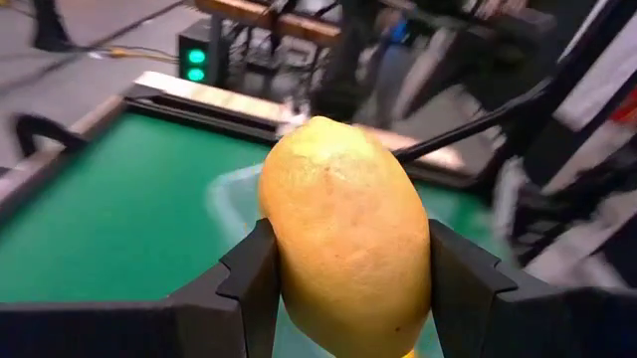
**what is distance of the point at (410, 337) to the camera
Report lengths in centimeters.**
Roughly 9.1cm.

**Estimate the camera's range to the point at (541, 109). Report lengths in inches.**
22.4in, roughly.

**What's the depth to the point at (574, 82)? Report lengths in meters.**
Close to 0.535m.

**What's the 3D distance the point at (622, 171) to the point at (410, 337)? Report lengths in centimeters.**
79.6cm or so.

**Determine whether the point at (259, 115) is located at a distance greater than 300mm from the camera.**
yes

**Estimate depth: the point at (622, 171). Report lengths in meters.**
0.636m or so.

